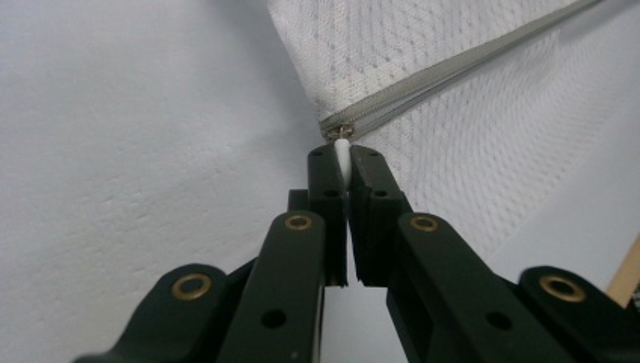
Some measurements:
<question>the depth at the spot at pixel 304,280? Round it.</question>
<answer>Approx. 6 cm</answer>
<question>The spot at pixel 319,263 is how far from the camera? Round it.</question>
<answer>Approx. 6 cm</answer>
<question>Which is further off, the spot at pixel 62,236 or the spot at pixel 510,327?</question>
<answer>The spot at pixel 62,236</answer>
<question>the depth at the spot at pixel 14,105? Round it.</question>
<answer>Approx. 11 cm</answer>
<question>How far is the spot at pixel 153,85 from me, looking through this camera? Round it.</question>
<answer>Approx. 13 cm</answer>
